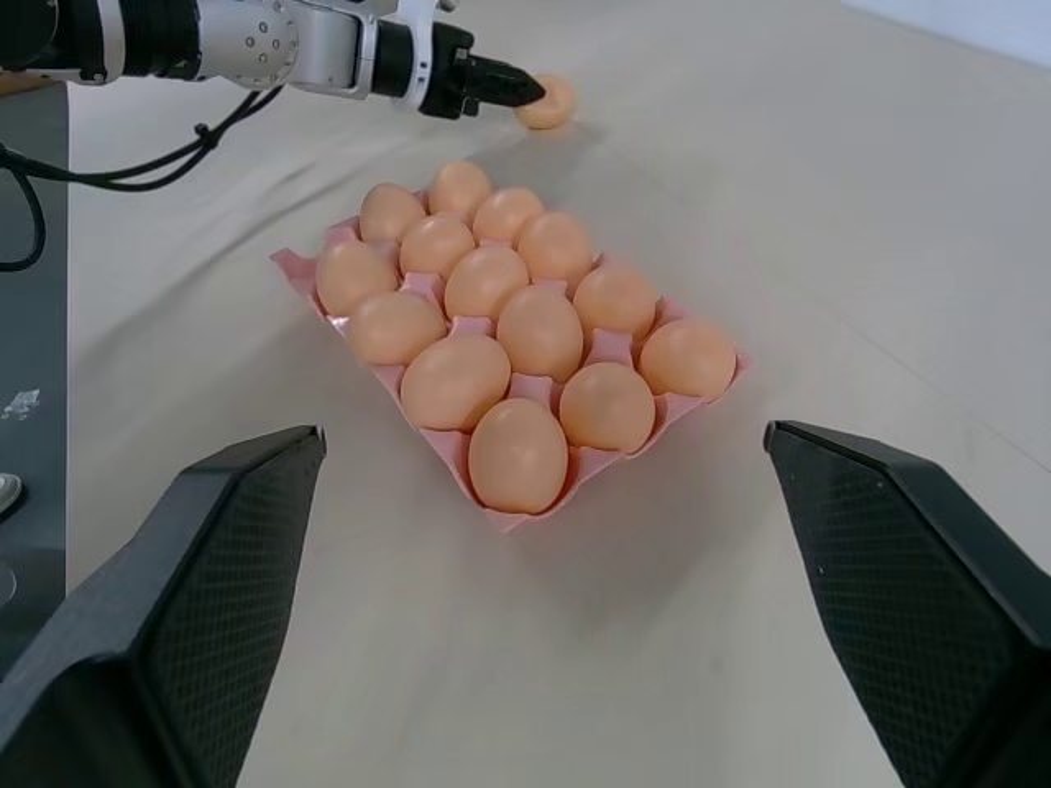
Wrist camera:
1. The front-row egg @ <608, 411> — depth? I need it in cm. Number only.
26.3
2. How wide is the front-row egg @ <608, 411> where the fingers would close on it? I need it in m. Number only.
0.038
